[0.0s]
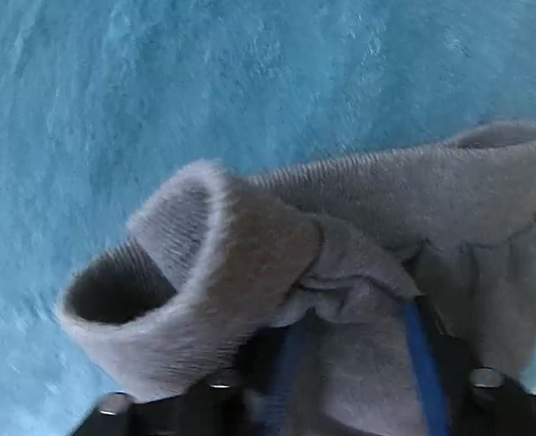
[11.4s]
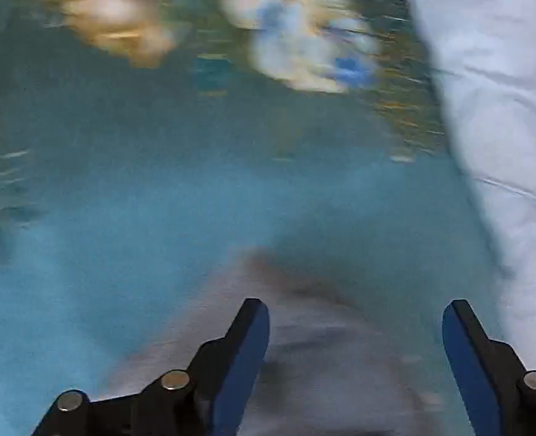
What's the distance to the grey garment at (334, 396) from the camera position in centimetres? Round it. about 25 centimeters
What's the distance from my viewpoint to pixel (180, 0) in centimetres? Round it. about 30 centimeters
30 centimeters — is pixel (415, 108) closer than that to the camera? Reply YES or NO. NO
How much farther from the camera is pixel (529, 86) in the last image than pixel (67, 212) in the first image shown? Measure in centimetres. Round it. 26 centimeters
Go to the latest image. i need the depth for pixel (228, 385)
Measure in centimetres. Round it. about 9 centimeters
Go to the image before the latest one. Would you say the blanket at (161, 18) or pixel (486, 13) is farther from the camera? pixel (486, 13)
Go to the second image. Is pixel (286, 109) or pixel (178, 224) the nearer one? pixel (178, 224)
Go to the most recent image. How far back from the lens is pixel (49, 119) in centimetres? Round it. about 23 centimeters
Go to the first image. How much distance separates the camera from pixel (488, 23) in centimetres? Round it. about 15 centimeters
